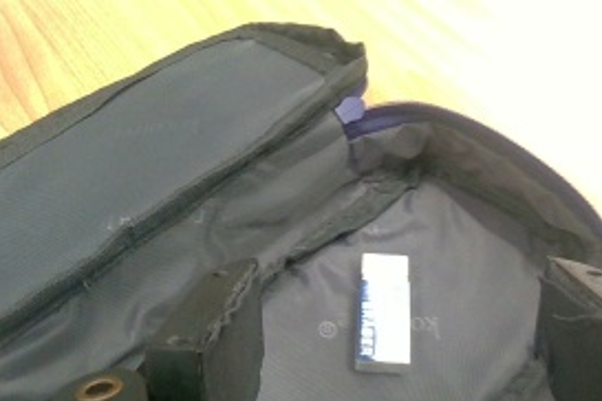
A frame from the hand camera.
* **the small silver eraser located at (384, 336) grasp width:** 0.017m.
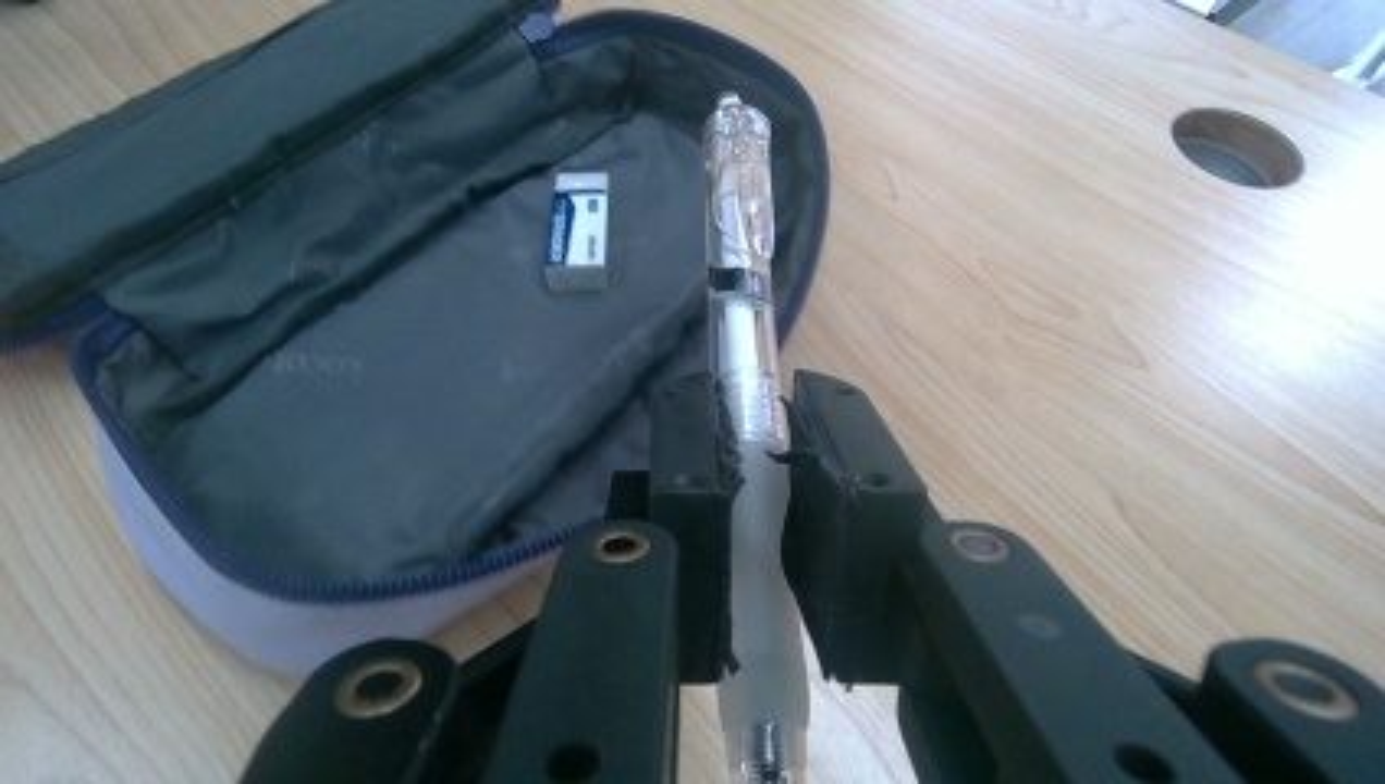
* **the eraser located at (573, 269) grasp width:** 0.017m.
